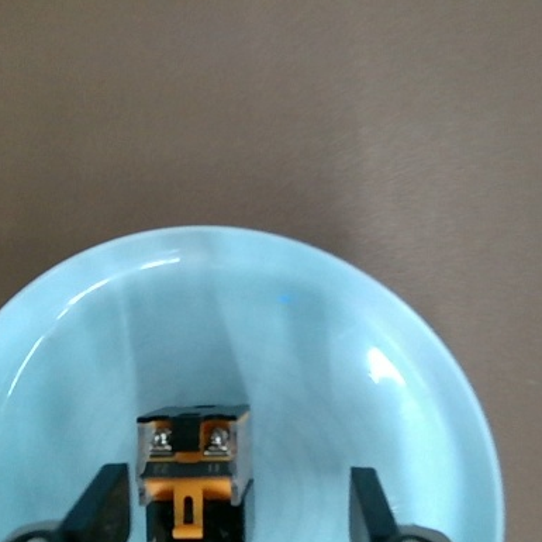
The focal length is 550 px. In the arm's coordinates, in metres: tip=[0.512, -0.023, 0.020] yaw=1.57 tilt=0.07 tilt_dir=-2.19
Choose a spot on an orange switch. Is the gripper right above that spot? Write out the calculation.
Orange switch: pixel (196, 490)
Going straight down, the gripper lands at: (243, 493)
Error right in the image ≈ -0.012 m
Error up in the image ≈ 0.006 m
Image right, in the arm's axes = (cos(yaw), sin(yaw)) = (cos(1.57), sin(1.57)) = (0.001, 1.000)
Image up, in the arm's axes = (-sin(yaw), cos(yaw)) = (-1.000, 0.001)
Move = error right · image right + error up · image up = -0.012 · (0.001, 1.000) + 0.006 · (-1.000, 0.001) = (-0.006, -0.012) m
Goal = tip + move = (0.512, -0.023) + (-0.006, -0.012) = (0.506, -0.035) m
Distance to move = √((-0.006)² + (-0.012)²) = 0.013 m
Lined up (within 0.02 m)? 0.013 < 0.02, so yes
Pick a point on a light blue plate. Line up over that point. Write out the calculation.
Light blue plate: pixel (290, 363)
Going straight down, the gripper lands at: (243, 493)
Error right in the image ≈ 0.014 m
Error up in the image ≈ 0.036 m
Image right, in the arm's axes = (cos(yaw), sin(yaw)) = (cos(1.57), sin(1.57)) = (0.001, 1.000)
Image up, in the arm's axes = (-sin(yaw), cos(yaw)) = (-1.000, 0.001)
Move = error right · image right + error up · image up = 0.014 · (0.001, 1.000) + 0.036 · (-1.000, 0.001) = (-0.036, 0.014) m
Goal = tip + move = (0.512, -0.023) + (-0.036, 0.014) = (0.476, -0.009) m
Distance to move = √((-0.036)² + 0.014²) = 0.039 m
Lined up to begin with (within 0.02 m)? 0.039 ≥ 0.02, so no
